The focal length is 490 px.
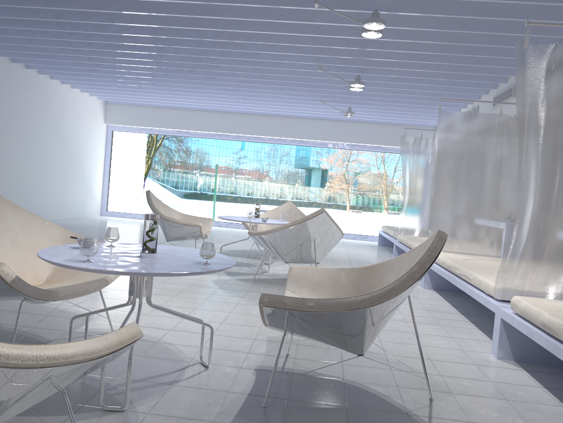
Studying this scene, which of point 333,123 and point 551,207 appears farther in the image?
point 333,123

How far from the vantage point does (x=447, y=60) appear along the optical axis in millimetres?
5440

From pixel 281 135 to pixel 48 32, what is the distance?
17.1 ft

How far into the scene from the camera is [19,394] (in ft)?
3.44

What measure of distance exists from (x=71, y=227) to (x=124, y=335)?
726cm

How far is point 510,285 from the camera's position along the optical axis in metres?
2.91

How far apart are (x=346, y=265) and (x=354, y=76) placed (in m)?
2.54

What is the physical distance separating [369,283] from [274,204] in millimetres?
9603

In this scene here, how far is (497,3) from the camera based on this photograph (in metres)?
4.04

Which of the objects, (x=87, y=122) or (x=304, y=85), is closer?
(x=304, y=85)

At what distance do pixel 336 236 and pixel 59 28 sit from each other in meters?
3.88

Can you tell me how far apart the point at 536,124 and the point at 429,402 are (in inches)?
68.2

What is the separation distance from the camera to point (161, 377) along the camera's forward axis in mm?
2164

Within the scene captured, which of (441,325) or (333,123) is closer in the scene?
(441,325)

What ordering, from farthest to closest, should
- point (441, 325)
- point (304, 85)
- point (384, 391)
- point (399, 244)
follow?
point (304, 85)
point (399, 244)
point (441, 325)
point (384, 391)

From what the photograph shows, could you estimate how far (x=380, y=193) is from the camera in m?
11.8

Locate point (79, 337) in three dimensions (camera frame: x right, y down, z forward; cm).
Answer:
(-108, 67, 260)

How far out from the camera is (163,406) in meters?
1.88

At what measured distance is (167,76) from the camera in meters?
7.52

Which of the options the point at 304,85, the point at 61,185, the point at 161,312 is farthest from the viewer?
the point at 61,185

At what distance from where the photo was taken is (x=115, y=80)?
8.31m

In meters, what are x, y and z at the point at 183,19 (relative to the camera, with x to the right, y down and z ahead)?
(-1.00, -1.96, 4.99)

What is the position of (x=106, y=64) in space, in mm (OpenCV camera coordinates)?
(-2599, -2183, 7236)
